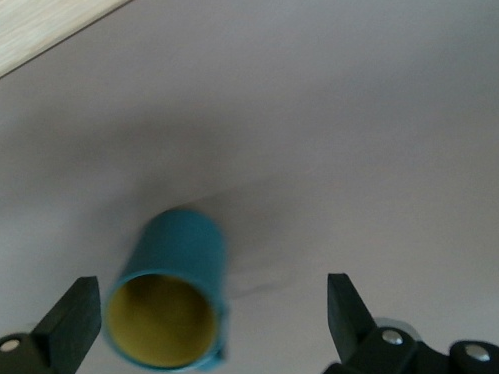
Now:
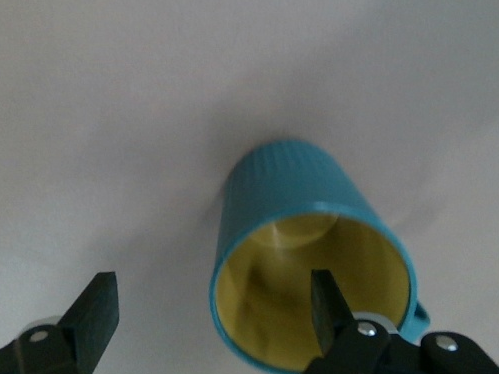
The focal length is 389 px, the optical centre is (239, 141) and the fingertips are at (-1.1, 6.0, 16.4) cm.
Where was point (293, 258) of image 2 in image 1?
[162, 296]
